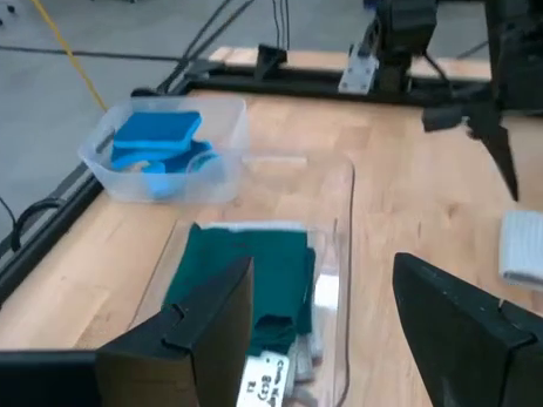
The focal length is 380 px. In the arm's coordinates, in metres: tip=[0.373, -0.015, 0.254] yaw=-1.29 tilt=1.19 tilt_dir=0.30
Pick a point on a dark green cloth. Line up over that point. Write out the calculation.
Dark green cloth: at (280, 253)
Spot straight below the gripper: below the image
Gap right in the image ≈ -0.025 m
Gap up in the image ≈ 0.171 m
Image right, in the arm's axes = (cos(yaw), sin(yaw)) = (cos(-1.29), sin(-1.29)) = (0.277, -0.961)
Image up, in the arm's axes = (-sin(yaw), cos(yaw)) = (0.961, 0.277)
Move = gap right × image right + gap up × image up = -0.025 × (0.277, -0.961) + 0.171 × (0.961, 0.277) = (0.157, 0.071) m
Target = tip + move = (0.373, -0.015) + (0.157, 0.071) = (0.530, 0.056) m
Length of the move = √(0.157² + 0.071²) = 0.172 m
Lined up already (within 0.02 m)? 0.172 ≥ 0.02, so no
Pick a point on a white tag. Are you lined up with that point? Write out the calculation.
White tag: at (265, 371)
Spot straight below the gripper: below the image
Gap right in the image ≈ -0.037 m
Gap up in the image ≈ 0.069 m
Image right, in the arm's axes = (cos(yaw), sin(yaw)) = (cos(-1.29), sin(-1.29)) = (0.277, -0.961)
Image up, in the arm's axes = (-sin(yaw), cos(yaw)) = (0.961, 0.277)
Move = gap right × image right + gap up × image up = -0.037 × (0.277, -0.961) + 0.069 × (0.961, 0.277) = (0.056, 0.055) m
Target = tip + move = (0.373, -0.015) + (0.056, 0.055) = (0.429, 0.040) m
Length of the move = √(0.056² + 0.055²) = 0.078 m
Lined up (within 0.02 m)? 0.078 ≥ 0.02, so no
